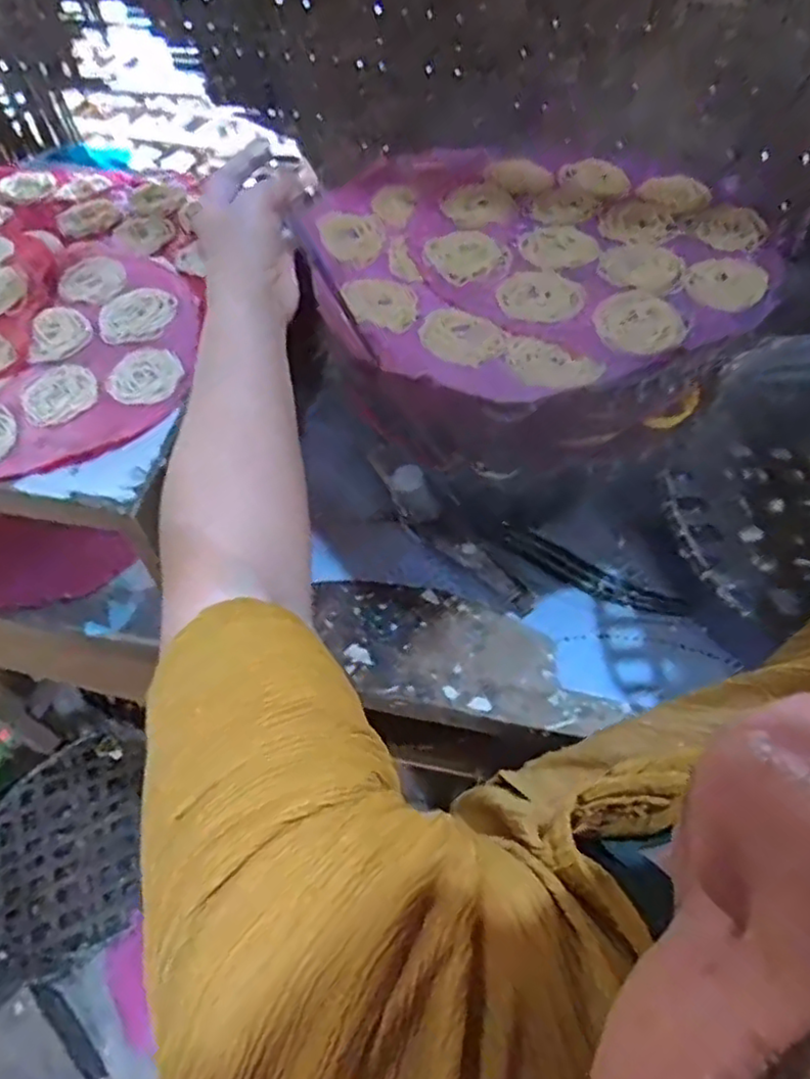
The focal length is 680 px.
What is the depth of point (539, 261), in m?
0.587
